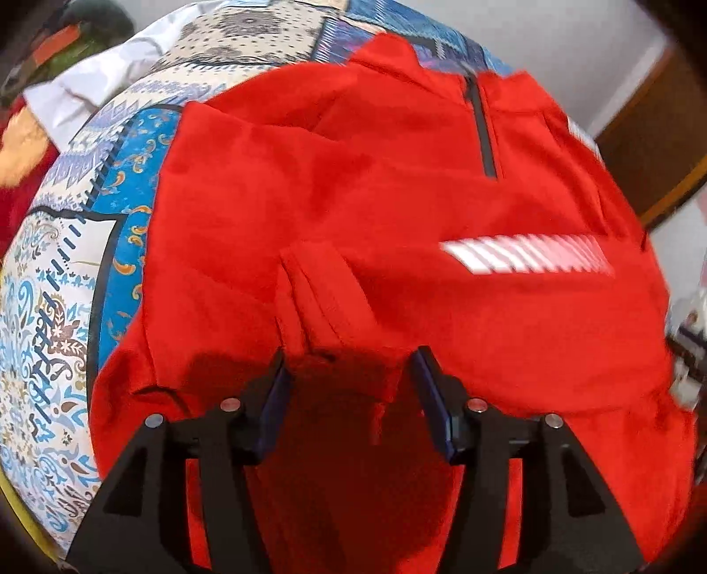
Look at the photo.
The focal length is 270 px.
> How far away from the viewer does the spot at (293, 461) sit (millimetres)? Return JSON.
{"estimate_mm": 107}
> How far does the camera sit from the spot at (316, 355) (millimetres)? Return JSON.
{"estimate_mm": 107}
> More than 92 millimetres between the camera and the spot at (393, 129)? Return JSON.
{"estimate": true}
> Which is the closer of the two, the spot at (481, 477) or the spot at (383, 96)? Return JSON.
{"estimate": "spot at (481, 477)"}
